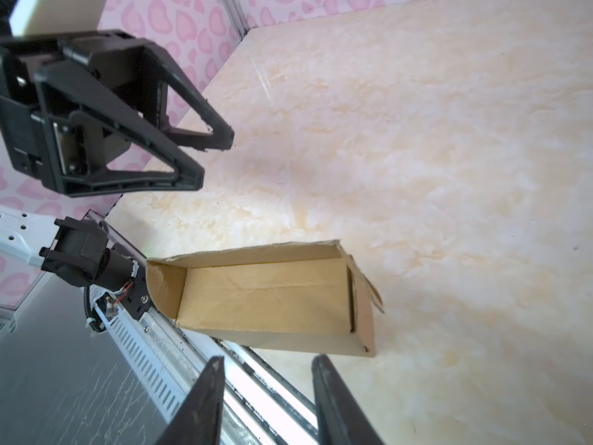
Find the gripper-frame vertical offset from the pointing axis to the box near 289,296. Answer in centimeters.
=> It's 3.8 cm down in the gripper's frame.
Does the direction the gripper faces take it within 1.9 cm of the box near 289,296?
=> No
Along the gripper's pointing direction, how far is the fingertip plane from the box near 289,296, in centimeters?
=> The box near 289,296: 8.2 cm.
